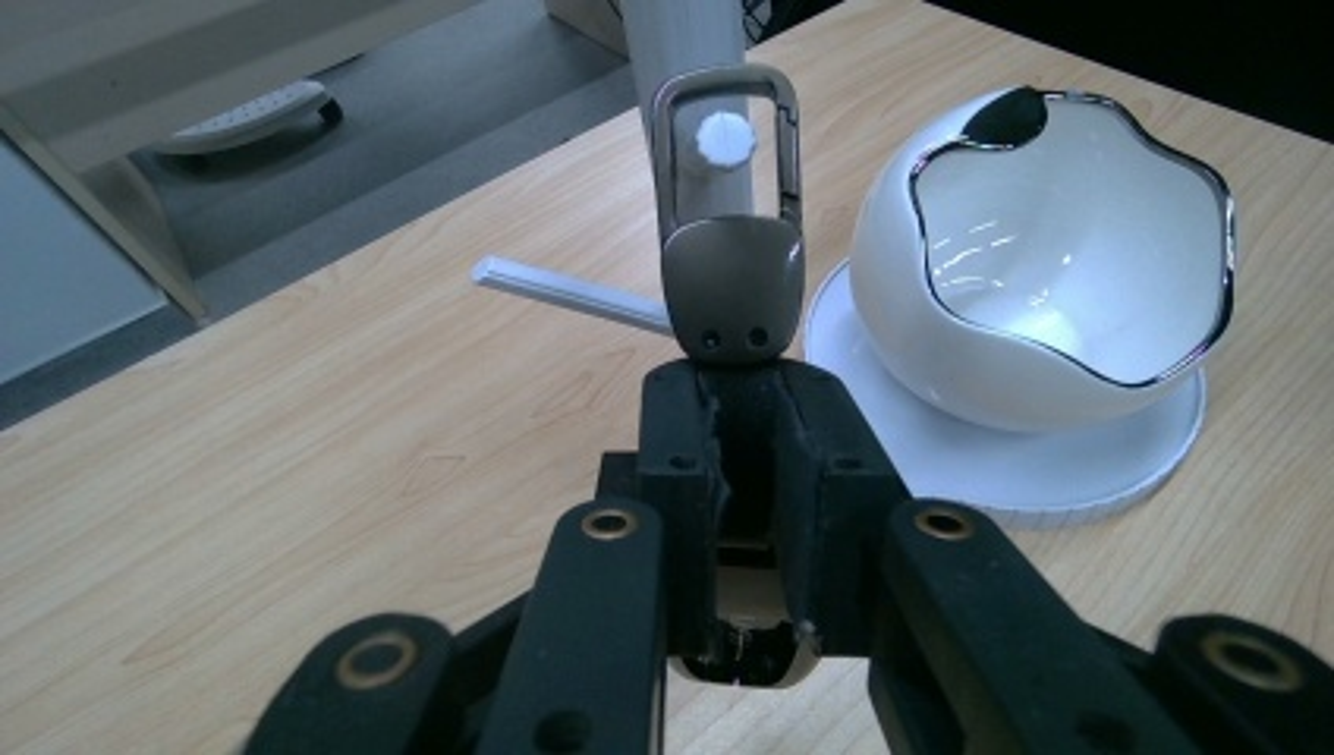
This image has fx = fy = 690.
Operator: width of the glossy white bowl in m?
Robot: 0.136 m
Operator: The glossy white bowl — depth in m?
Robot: 0.303 m
